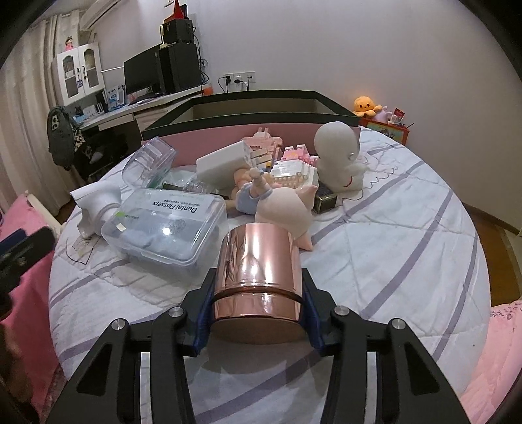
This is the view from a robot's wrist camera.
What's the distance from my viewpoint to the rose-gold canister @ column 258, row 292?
3.1 in
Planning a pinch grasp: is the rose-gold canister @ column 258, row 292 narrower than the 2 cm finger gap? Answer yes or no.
No
